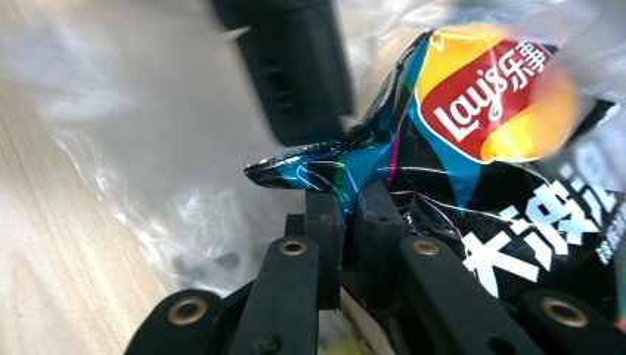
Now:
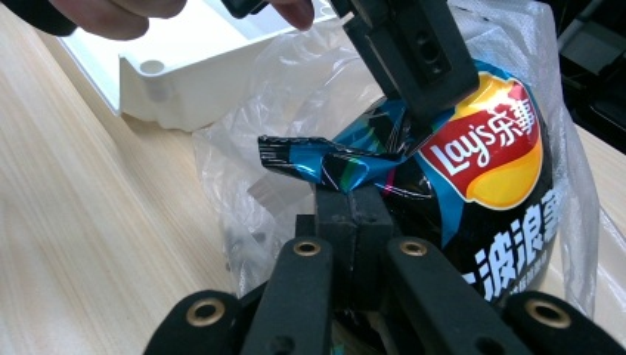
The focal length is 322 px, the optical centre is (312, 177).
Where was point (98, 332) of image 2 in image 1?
[34, 191]
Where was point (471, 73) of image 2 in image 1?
moved
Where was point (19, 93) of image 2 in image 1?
out of view
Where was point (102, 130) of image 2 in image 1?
out of view
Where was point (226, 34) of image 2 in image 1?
out of view
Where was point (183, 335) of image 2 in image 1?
on the gripper
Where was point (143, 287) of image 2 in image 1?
[101, 149]
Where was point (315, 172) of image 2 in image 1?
moved
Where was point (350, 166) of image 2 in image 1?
moved
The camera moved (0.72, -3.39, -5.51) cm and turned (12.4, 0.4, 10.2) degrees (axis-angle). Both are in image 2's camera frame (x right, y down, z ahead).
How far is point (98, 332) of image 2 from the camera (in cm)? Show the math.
Match in image 1: (34, 191)
Lens distortion: small
Without the rotation = (34, 191) rotated by (-12.4, -0.4, -10.2) degrees = (29, 316)
Disparity in x = 29 - 98 = -69 px
Pixels from centre = 29 - 312 = -283 px
Depth = (focal length * move right - pixels from centre * move ahead) / disparity = (322 * 0.72 - (-283) * (-5.51)) / (-69) = (231.84 - 1559.33) / (-69) = -1327.49 / (-69) = 19.2 cm
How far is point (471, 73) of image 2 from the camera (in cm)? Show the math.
Match in image 1: it moved, so can't triangulate
Depth by eye: about 9.9 cm
